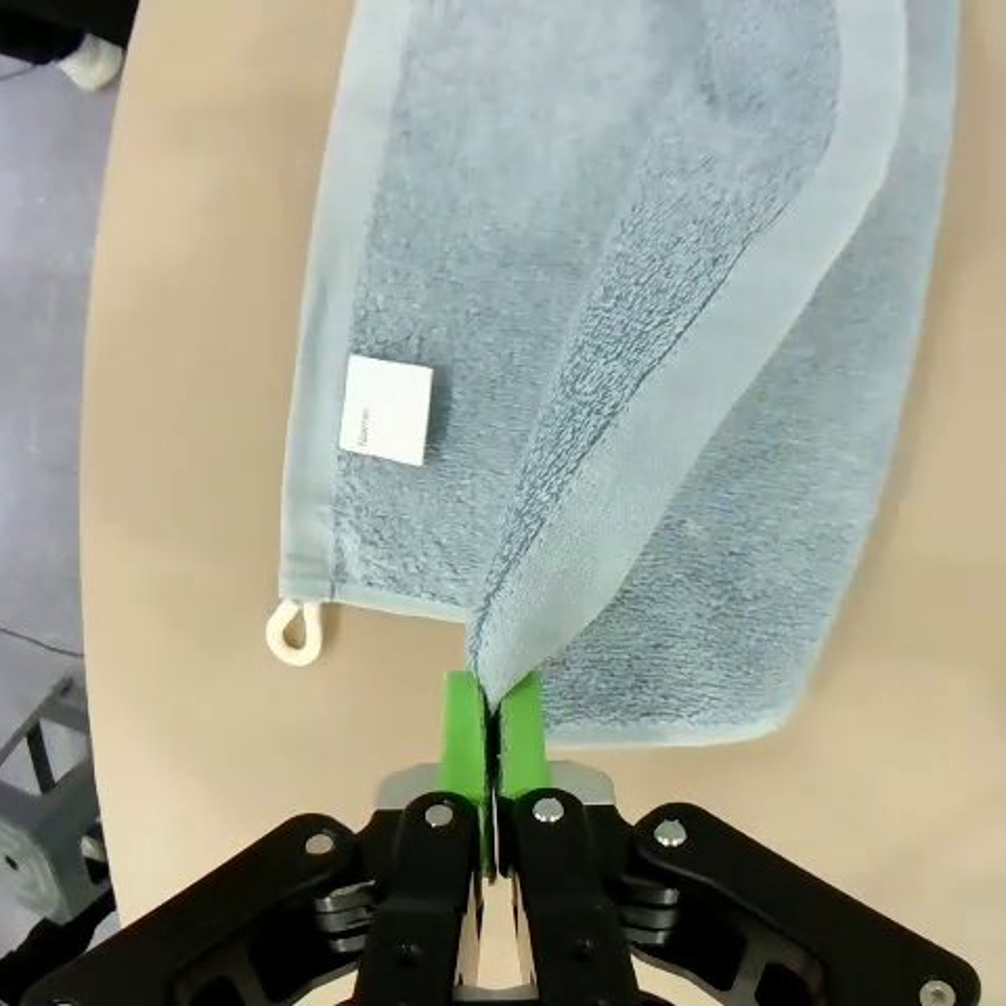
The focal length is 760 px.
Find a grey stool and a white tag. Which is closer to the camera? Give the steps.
Grey stool: at (24, 833), depth ≈ 109.8 cm
White tag: at (386, 399), depth ≈ 23.8 cm
Compare the depths: 23.8 < 109.8
Answer: white tag
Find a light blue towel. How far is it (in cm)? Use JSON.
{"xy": [493, 193], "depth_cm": 21.5}
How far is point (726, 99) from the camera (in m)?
0.184
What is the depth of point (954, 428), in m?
0.209
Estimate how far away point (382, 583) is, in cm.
26.1
